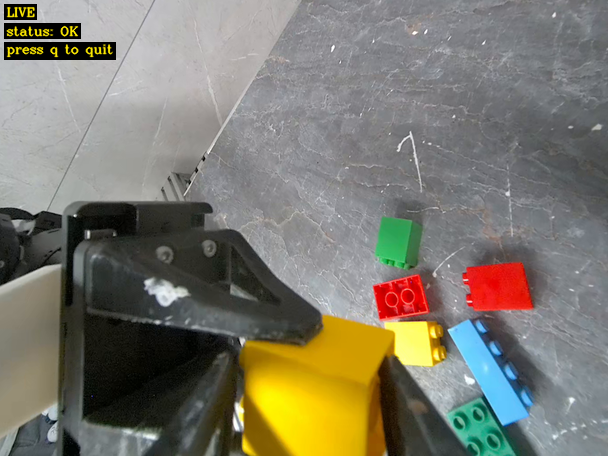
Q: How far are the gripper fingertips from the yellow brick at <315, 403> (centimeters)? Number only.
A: 1.4
